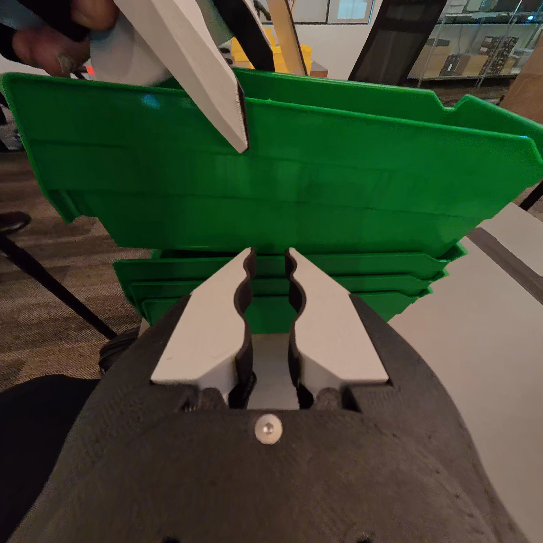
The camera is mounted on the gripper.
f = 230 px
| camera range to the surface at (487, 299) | 34.0 centimeters |
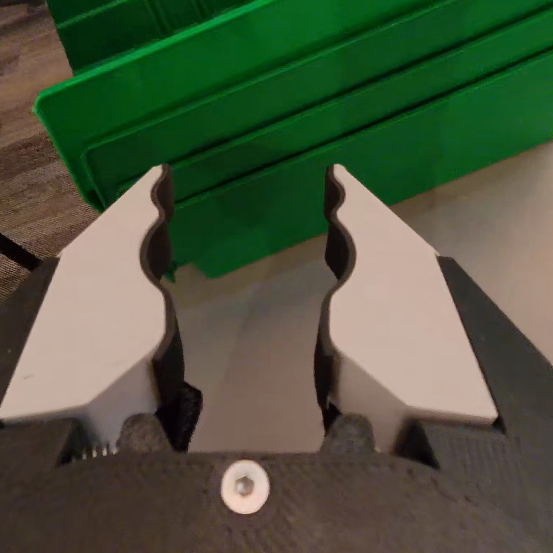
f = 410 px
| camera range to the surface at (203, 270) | 26.4 centimeters |
